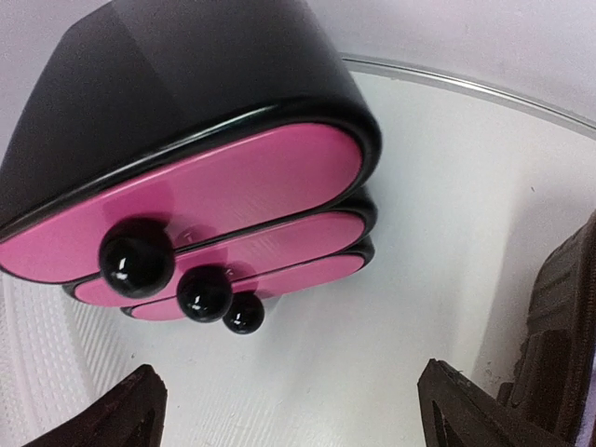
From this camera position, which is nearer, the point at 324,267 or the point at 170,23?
the point at 170,23

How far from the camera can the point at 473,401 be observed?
0.064 metres

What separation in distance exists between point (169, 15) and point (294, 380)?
246 millimetres

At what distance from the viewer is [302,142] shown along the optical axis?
0.306ft

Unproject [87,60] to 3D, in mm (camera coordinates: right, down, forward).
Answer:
(-108, -87, 131)

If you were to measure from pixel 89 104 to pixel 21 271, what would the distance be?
90 millimetres

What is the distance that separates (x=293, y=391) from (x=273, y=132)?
198mm

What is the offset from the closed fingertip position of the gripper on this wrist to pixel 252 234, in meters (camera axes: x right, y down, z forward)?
(-0.017, -0.047, 0.046)

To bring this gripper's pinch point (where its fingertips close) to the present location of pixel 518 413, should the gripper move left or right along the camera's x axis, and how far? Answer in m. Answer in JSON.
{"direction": "right", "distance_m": 0.117}

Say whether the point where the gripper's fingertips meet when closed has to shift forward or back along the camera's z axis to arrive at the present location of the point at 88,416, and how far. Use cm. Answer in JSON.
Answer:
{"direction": "back", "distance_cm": 3.6}

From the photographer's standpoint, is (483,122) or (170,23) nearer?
(170,23)

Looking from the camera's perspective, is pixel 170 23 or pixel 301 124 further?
pixel 170 23

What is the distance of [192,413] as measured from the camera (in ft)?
0.728

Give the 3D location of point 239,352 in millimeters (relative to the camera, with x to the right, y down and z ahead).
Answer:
(-40, 101, 237)

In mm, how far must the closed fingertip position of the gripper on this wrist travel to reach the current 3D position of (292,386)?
142

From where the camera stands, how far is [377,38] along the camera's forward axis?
33.7 cm

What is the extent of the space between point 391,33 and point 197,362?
15.80 inches

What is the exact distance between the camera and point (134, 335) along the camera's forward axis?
0.260 m

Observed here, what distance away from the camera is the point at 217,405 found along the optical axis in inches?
8.72

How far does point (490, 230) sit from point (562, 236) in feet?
0.253

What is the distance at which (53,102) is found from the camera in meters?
0.121

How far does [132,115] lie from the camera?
0.315 feet

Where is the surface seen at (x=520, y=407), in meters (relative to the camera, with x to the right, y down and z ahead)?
(0.118, 0.095, 0.117)

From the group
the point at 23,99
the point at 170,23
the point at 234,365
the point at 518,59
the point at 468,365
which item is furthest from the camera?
the point at 23,99

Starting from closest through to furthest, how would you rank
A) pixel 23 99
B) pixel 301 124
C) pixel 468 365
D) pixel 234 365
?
pixel 301 124 < pixel 468 365 < pixel 234 365 < pixel 23 99

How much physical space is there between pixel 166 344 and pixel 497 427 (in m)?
0.259

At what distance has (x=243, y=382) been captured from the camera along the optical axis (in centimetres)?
22.6
